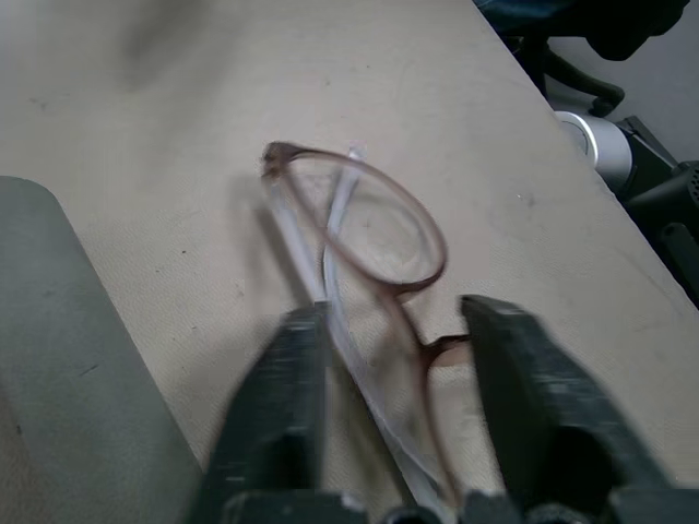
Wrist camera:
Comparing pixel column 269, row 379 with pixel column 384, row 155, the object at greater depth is pixel column 384, row 155.
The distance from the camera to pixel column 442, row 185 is 14 centimeters.
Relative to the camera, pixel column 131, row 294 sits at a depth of 11 centimeters.
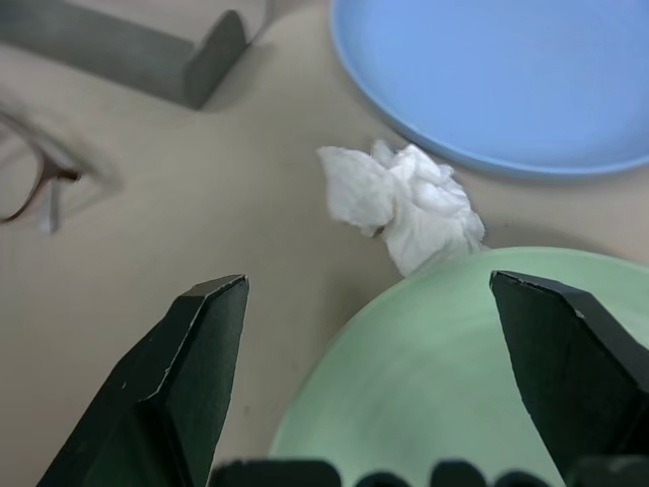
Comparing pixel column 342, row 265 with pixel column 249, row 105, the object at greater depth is pixel column 249, row 105.
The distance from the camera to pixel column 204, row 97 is 20 centimeters.
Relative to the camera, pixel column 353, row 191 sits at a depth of 16 centimeters.
